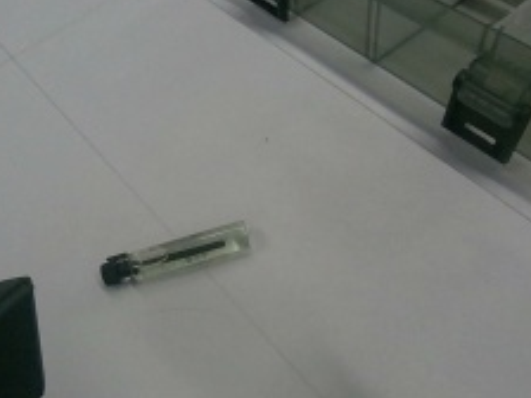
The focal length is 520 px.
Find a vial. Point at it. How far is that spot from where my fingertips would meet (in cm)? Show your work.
Where the fingertips would meet: at (284, 299), depth ≈ 11.2 cm
Vial: at (178, 254), depth ≈ 17.9 cm
Forward = object depth - fingertip depth = 17.9 - 11.2 = 6.7 cm
Right of the fingertips ≈ -3.1 cm
Down from the fingertips ≈ -1.2 cm
Total distance = sqrt(forward^2 + right^2 + down^2) = sqrt(6.7^2 + (-3.1)^2 + (-1.2)^2) = 7.5 cm
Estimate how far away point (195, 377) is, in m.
0.162
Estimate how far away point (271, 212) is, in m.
0.187
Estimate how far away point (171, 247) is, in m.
0.179
